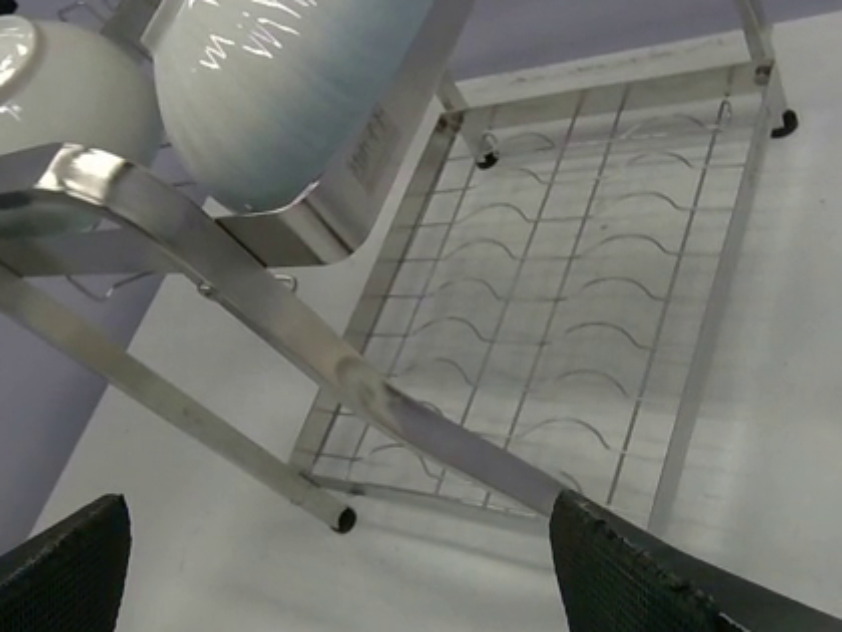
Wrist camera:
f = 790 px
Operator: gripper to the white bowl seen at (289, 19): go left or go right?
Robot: Left, I think.
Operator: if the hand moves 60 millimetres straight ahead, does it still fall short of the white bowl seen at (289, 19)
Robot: yes
